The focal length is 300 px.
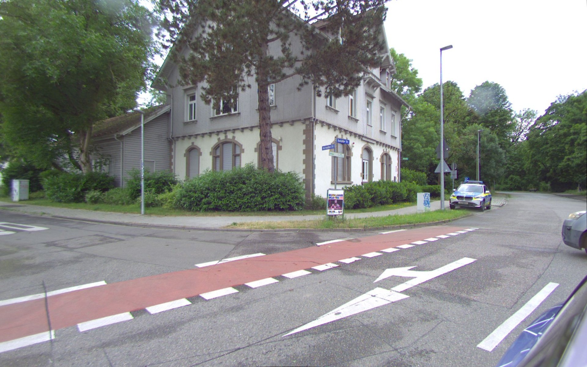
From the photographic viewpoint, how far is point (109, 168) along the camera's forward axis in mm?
22298

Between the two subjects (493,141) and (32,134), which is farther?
(493,141)

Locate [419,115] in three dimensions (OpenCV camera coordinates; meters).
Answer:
(20.80, -9.92, 48.48)

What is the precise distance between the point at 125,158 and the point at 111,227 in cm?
1232

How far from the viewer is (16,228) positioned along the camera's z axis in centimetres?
1058

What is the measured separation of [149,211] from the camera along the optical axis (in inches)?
539

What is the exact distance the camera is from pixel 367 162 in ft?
77.8

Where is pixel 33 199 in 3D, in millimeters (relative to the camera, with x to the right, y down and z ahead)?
(-19681, 1430, 23302)

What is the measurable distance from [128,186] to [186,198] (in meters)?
5.45

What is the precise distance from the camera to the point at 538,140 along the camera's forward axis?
7224 cm

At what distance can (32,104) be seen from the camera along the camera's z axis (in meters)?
20.6

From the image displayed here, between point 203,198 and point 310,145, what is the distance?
617 cm

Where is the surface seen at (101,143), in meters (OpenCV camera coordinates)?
(-14.38, -2.64, 23.17)

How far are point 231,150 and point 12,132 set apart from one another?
1453 cm

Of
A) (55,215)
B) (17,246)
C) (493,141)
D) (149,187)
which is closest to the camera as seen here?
(17,246)

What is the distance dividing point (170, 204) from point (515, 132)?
68.9m

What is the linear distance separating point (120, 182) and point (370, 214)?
17.0 metres

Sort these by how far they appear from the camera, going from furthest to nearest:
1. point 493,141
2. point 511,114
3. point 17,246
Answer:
1. point 511,114
2. point 493,141
3. point 17,246

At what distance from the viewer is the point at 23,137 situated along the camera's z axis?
64.9 feet

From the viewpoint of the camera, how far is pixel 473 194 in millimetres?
17989

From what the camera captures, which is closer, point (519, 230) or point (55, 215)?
point (519, 230)

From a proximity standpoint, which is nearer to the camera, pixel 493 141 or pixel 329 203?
pixel 329 203

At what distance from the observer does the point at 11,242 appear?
805 centimetres
